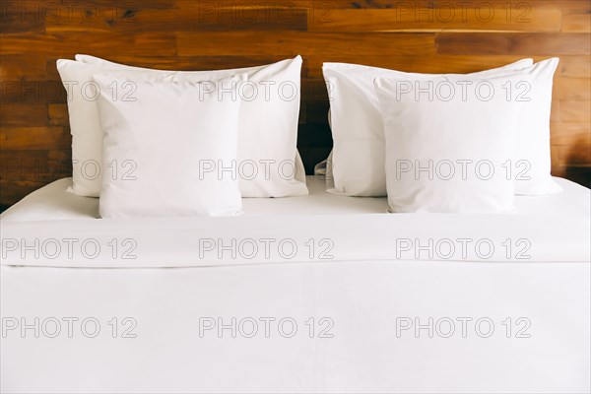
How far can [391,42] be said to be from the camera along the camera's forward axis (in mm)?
2699

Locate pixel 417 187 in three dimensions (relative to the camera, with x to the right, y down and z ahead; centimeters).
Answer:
(40, -3, 211)

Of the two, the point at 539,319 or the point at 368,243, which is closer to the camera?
the point at 539,319

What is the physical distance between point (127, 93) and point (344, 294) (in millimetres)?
1050

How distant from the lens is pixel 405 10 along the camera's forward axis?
268 centimetres

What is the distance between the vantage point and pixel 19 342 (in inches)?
55.2

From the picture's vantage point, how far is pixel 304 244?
1739 millimetres

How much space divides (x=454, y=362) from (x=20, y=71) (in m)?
2.20

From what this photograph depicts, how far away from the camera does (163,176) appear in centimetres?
205

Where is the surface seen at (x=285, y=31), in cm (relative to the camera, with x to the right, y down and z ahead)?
(-4, -69, 267)

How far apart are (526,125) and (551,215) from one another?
52 cm

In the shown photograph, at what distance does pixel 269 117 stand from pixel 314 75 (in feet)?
1.40

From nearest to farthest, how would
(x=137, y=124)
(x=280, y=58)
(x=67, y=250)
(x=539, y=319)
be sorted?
(x=539, y=319), (x=67, y=250), (x=137, y=124), (x=280, y=58)

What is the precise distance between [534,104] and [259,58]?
3.62 ft

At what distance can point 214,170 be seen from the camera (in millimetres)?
2088

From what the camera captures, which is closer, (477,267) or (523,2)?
(477,267)

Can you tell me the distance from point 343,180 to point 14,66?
1465 millimetres

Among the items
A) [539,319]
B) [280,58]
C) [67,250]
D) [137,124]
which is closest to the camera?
[539,319]

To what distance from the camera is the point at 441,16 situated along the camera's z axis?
268cm

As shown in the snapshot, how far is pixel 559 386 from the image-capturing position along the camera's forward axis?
1270 mm

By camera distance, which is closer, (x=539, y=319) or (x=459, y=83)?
(x=539, y=319)

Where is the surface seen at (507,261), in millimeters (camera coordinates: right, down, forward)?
(574, 175, 1739)

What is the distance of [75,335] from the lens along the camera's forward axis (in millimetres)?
1403
